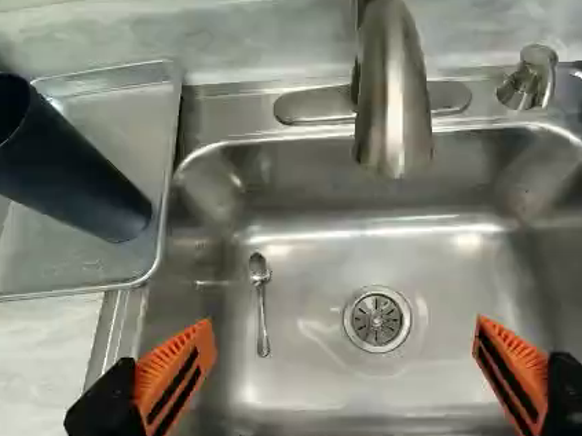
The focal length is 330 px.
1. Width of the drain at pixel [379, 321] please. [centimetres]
Probably around 10.8 centimetres.
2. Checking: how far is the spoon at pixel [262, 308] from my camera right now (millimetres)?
Somewhere near 557 millimetres.
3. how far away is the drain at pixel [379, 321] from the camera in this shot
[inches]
Close to 21.3 inches.
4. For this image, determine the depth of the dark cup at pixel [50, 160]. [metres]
Approximately 0.258 metres.
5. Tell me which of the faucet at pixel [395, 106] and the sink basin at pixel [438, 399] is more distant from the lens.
the sink basin
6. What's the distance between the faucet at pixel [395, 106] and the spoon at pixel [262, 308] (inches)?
Roughly 17.3 inches.
